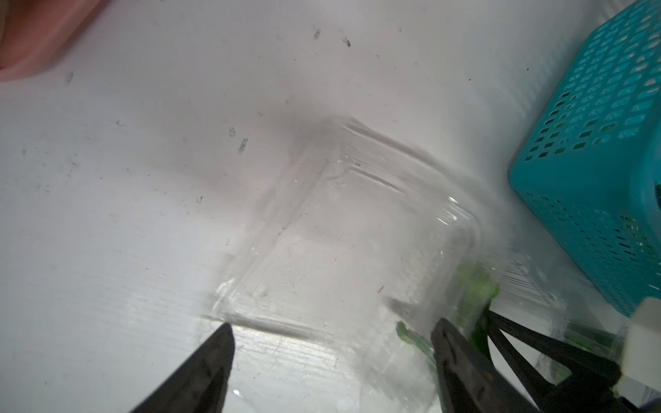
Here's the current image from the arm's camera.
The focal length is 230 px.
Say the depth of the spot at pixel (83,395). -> about 14.5cm
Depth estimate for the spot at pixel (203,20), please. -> about 14.8cm
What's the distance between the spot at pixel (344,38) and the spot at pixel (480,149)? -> about 15.7cm
